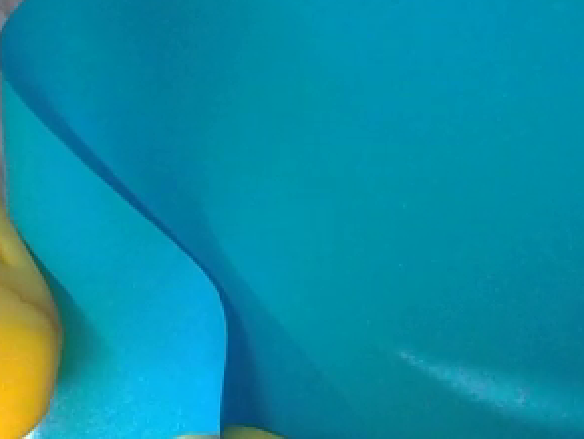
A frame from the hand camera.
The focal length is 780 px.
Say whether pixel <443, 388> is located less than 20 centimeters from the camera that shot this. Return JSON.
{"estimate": true}

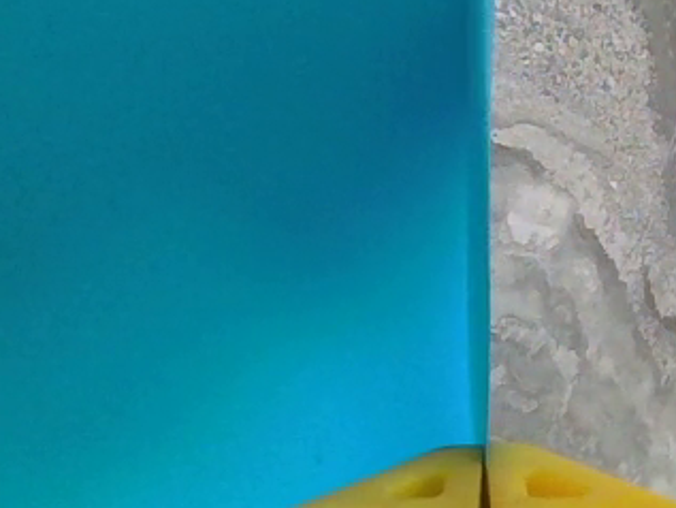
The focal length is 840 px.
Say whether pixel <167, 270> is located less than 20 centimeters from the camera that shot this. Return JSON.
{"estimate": true}

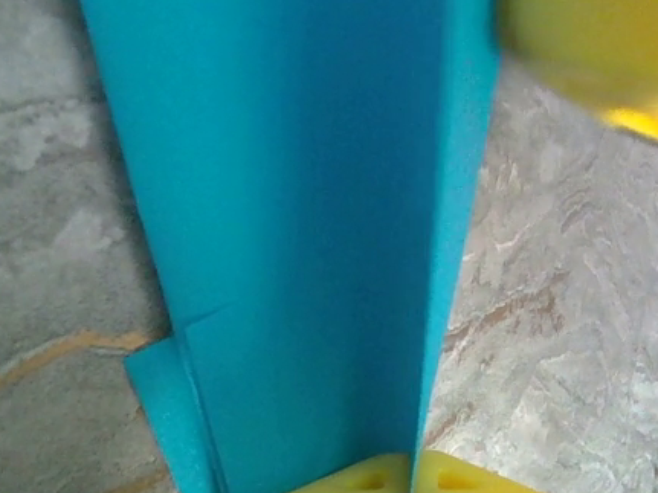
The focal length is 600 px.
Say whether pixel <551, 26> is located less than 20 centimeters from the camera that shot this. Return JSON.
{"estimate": true}

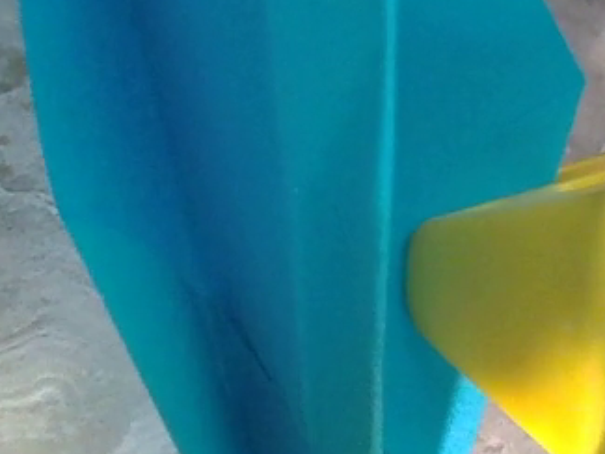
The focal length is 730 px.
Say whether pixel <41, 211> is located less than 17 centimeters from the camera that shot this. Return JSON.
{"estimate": true}

